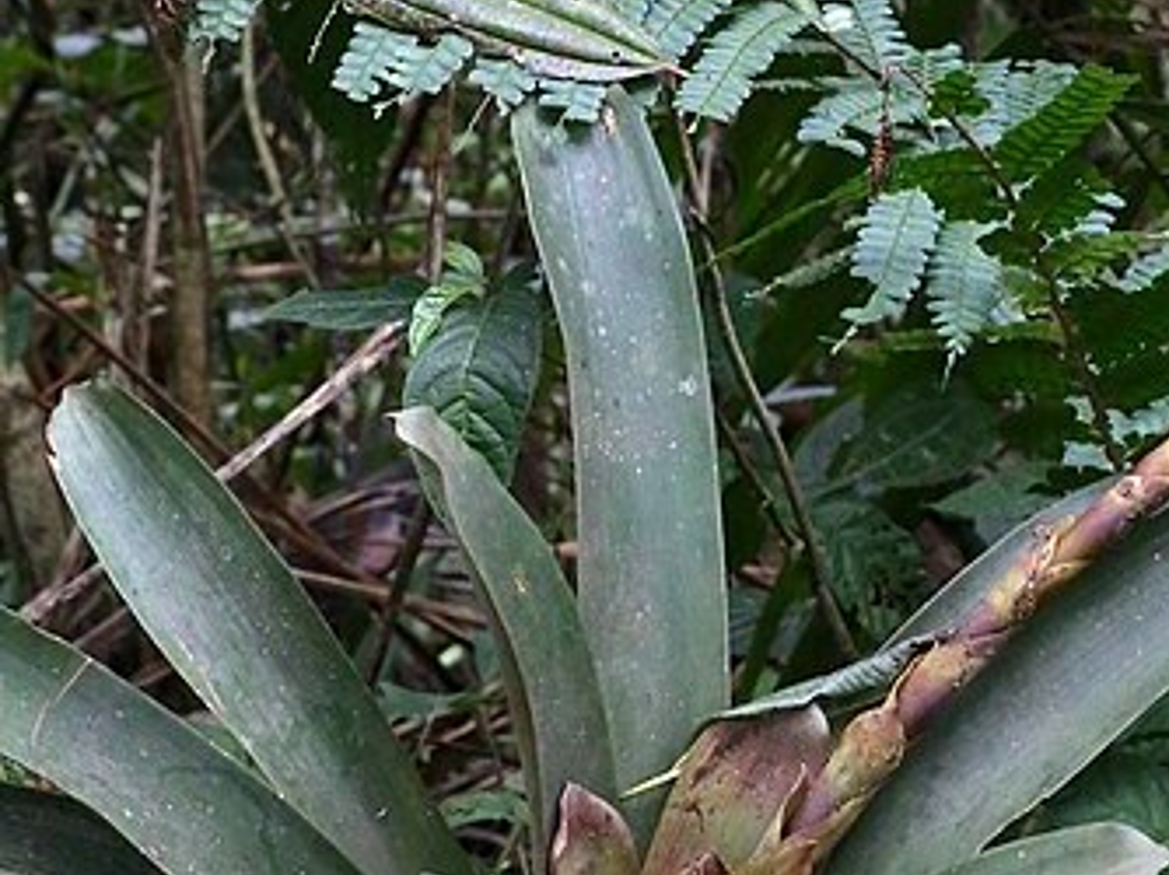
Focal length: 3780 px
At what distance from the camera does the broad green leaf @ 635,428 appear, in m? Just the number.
1.73
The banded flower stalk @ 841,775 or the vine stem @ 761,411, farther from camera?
vine stem
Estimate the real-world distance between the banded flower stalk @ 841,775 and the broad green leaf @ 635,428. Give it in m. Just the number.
0.21
